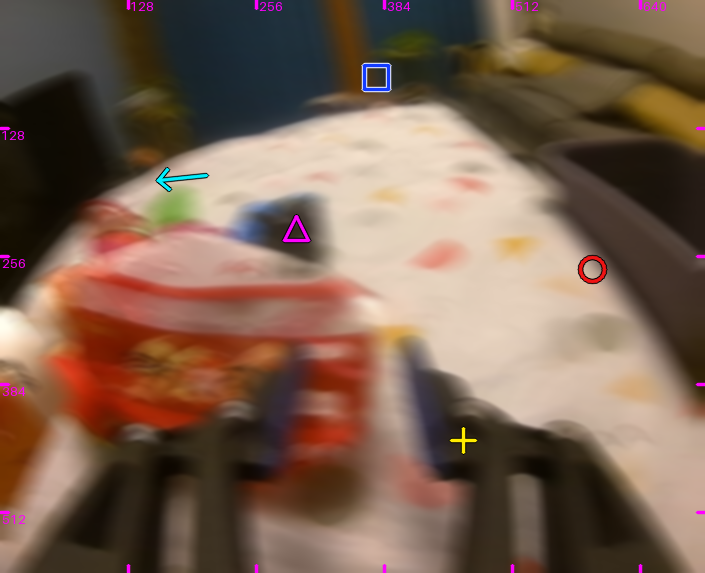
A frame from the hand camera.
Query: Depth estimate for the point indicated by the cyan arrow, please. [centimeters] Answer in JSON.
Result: {"result_cm": 53.8}
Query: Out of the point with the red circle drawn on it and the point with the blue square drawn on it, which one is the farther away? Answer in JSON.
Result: {"result": "point with the blue square drawn on it"}
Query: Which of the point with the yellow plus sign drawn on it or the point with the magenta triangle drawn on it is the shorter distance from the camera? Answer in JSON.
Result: {"result": "point with the yellow plus sign drawn on it"}
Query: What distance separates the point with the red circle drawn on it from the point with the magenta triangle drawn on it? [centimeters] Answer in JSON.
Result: {"result_cm": 20.2}
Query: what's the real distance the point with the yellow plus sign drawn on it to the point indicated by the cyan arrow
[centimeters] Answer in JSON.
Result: {"result_cm": 67.3}
